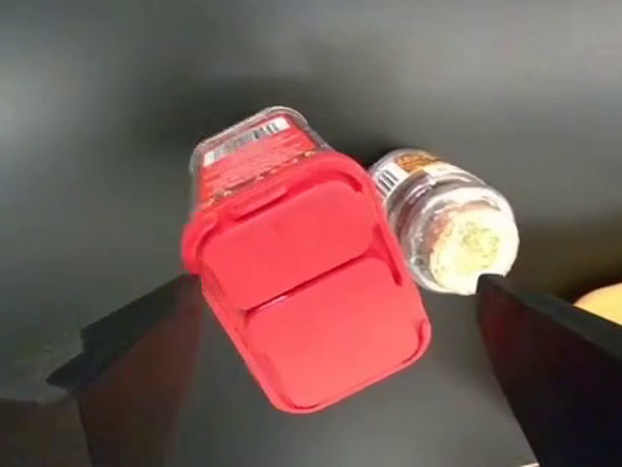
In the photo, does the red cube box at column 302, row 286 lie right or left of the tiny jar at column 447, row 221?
left
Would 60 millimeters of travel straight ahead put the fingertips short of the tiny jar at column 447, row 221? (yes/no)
no
